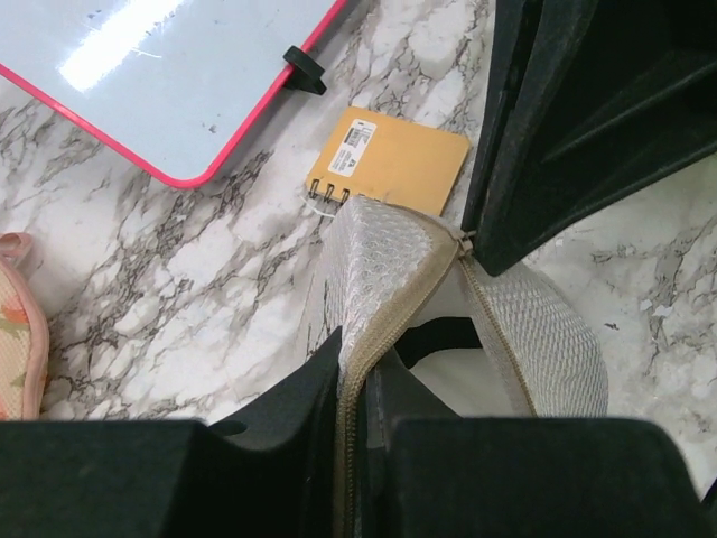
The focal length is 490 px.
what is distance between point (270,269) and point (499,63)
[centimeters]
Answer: 26.0cm.
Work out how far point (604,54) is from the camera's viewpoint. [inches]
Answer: 4.7in.
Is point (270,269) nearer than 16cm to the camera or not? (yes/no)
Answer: No.
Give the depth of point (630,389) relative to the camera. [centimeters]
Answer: 29.0cm.
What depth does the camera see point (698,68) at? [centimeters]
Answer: 11.6cm.
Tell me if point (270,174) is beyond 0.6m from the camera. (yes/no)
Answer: No.
